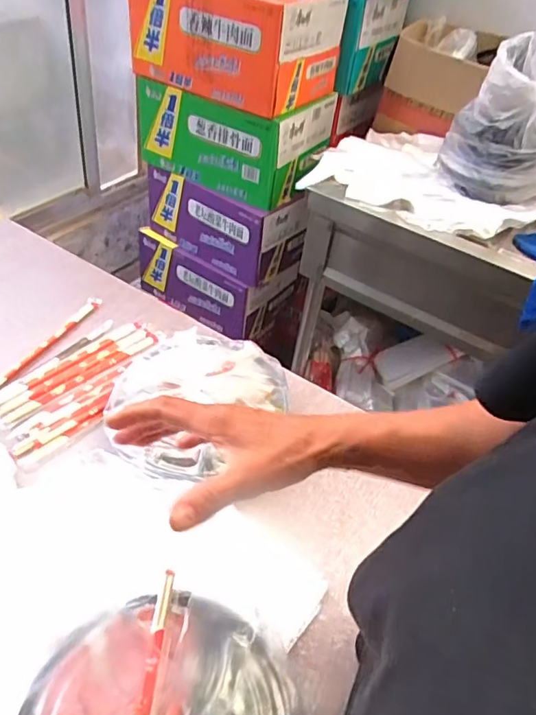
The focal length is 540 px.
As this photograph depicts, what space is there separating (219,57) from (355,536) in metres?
1.02

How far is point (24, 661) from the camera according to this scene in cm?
48.2

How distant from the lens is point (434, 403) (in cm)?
157.4

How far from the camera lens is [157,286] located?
5.504 feet

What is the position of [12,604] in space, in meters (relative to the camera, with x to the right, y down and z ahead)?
(-0.239, 0.231, 0.506)

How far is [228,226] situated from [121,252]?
707 millimetres

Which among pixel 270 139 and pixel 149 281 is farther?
pixel 149 281

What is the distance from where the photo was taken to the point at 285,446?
0.36m

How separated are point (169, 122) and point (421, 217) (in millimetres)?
678

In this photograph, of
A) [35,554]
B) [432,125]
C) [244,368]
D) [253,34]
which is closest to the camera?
[35,554]

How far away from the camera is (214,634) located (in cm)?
48.8

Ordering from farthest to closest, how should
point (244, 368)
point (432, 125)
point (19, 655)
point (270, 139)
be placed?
point (432, 125) → point (270, 139) → point (244, 368) → point (19, 655)

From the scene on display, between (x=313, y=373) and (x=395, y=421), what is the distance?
123.3cm

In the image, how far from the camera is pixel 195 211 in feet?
4.68

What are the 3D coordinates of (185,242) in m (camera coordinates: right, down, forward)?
(-0.236, -0.329, 1.517)

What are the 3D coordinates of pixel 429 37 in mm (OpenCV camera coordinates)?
(415, -826, 1362)

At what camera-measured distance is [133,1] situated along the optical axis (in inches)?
46.75

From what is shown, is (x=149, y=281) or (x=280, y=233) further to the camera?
(x=149, y=281)

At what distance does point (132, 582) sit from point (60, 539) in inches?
3.37

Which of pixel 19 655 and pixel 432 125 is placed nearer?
pixel 19 655

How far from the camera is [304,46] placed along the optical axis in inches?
44.45

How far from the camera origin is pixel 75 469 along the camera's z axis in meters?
0.60

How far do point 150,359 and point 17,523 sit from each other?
0.812 feet
